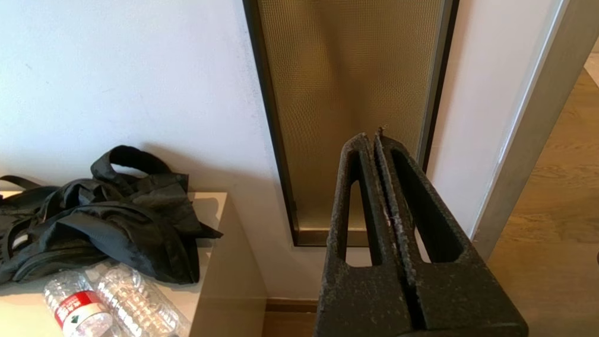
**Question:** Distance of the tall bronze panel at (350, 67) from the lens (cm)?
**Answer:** From the viewpoint of this photo, the tall bronze panel at (350, 67) is 53.9 cm away.

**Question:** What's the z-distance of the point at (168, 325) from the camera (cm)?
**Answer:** Relative to the camera, the point at (168, 325) sits at a depth of 63.3 cm.

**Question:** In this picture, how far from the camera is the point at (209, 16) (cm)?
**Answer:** From the lens, the point at (209, 16) is about 52.8 cm away.

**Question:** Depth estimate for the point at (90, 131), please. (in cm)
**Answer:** The camera is separated from the point at (90, 131) by 74.2 cm.

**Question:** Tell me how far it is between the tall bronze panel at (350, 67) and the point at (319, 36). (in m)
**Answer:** Going straight from the tall bronze panel at (350, 67) to the point at (319, 36) covers 0.063 m.

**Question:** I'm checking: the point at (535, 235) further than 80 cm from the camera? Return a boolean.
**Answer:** true

